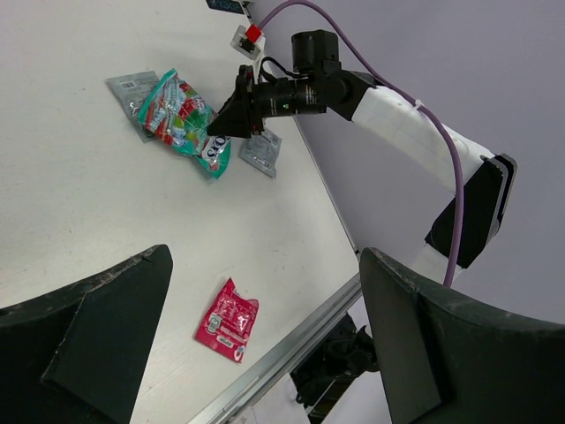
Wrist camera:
Please tell me the depth of pixel (211, 193) as seen from the camera. I need it in millimeters. Leave out the unit.
=> 593
Please tell me the depth of pixel (553, 147) as seen from the camera. I need it in millimeters. Leave out the unit.
=> 569
Please tell me the depth of pixel (415, 307) as seen from the camera. I need it in millimeters. Leave out the unit.
=> 89
